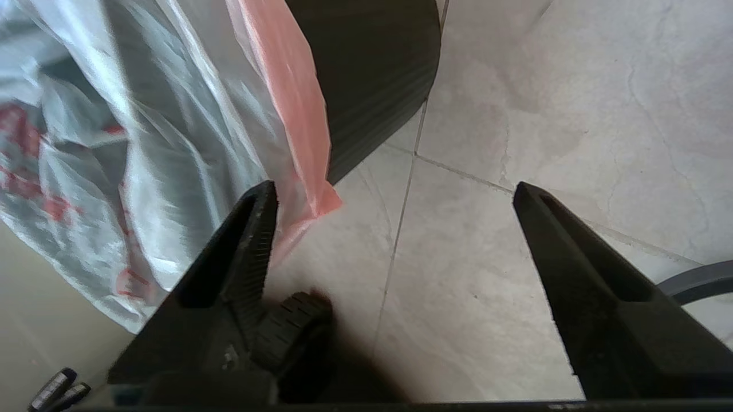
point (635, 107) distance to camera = 25.8 centimeters.
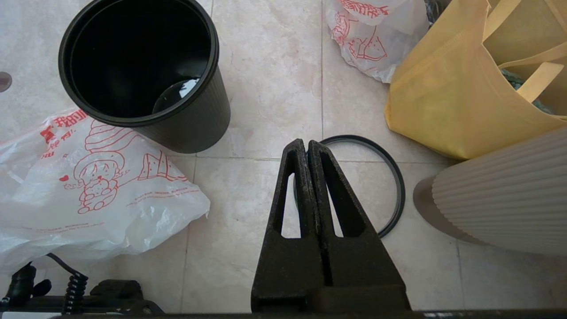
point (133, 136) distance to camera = 61.1 centimeters.
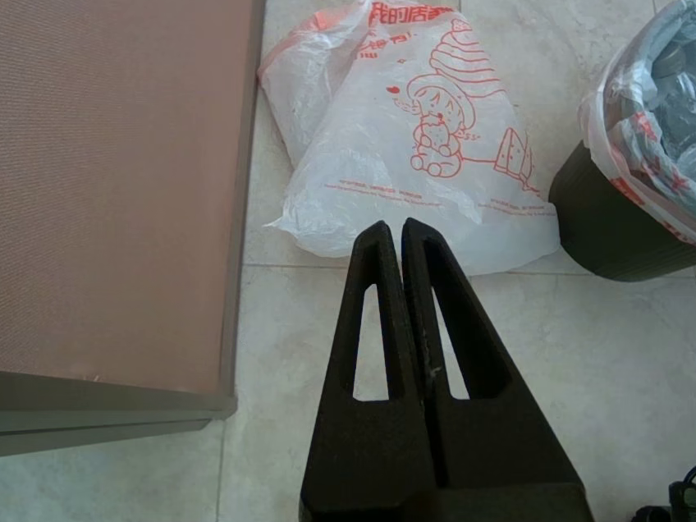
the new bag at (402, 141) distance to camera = 61.7 centimeters.
